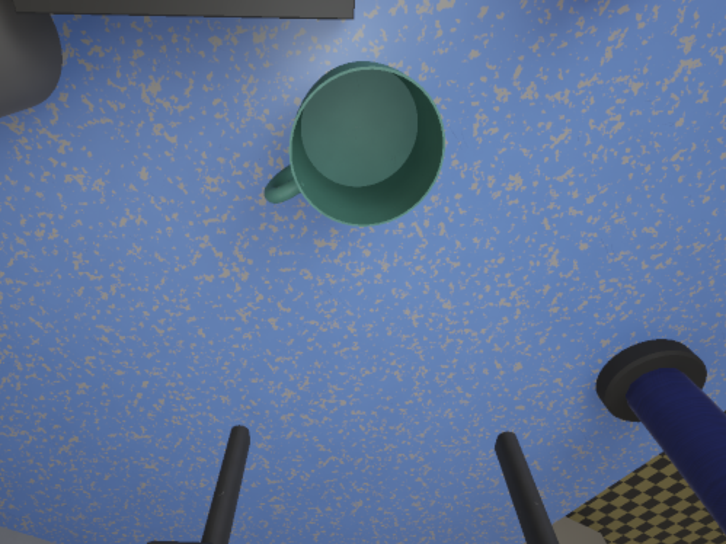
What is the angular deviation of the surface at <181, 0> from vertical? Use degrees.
90
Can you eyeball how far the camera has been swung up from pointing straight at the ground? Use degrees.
28
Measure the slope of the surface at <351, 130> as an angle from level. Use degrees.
0
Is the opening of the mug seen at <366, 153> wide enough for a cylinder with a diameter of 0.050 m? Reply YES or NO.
YES
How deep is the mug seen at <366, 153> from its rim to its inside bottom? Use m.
0.069
